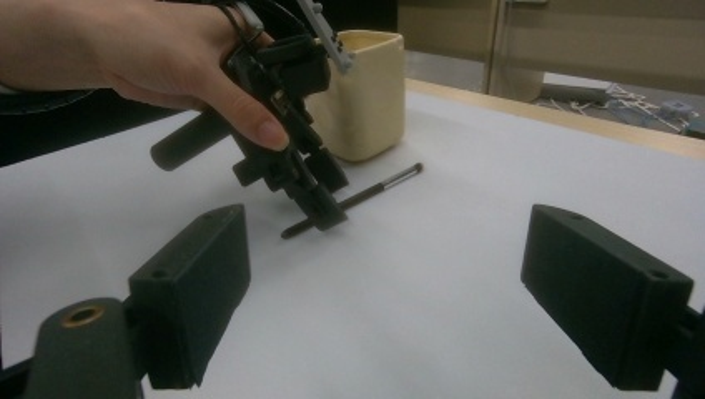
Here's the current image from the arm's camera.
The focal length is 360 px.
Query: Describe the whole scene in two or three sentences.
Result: A hand is holding a black gripper device over a thin dark pen-like object lying on a white surface, with a cream-colored container standing just behind it. Two dark gripper jaws reach in from the left and right in the foreground. In the background there are beige panels and some cables and clutter beyond the table's edge.
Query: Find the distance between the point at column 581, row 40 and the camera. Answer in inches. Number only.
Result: 55
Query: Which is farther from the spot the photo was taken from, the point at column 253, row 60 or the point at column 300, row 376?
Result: point at column 253, row 60
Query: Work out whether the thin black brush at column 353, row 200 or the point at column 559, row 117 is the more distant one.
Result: point at column 559, row 117
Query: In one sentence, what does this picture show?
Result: A person's hand guides a black gripper to a thin dark pen-like object on a white table next to a cream container, seen from between two other gripper jaws.
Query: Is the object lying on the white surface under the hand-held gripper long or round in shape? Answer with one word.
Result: Long
